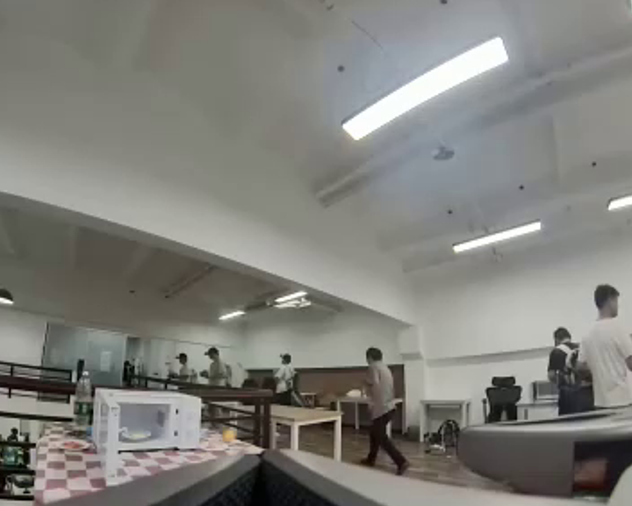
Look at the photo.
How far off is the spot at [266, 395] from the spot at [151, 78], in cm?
About 301.5cm apart.
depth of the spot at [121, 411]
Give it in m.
0.796m, roughly.
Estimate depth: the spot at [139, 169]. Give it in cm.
It's roughly 191.2cm from the lens.
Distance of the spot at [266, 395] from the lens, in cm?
That's 214.9cm.
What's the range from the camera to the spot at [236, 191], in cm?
Roughly 262.3cm from the viewpoint.
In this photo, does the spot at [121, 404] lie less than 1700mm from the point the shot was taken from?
Yep
